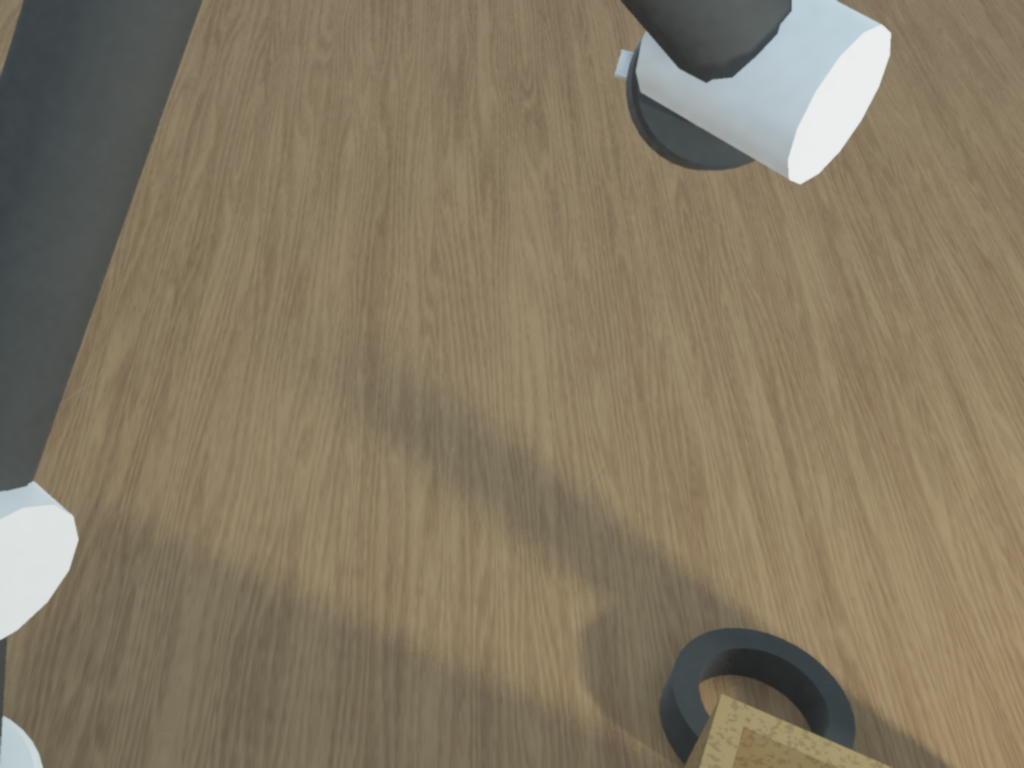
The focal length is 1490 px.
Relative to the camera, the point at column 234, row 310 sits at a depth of 1022mm.
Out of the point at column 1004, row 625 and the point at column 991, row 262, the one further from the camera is the point at column 991, row 262.
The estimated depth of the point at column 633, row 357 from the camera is 1095mm.
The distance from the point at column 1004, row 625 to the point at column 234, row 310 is 553mm.
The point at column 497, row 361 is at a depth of 1050mm.
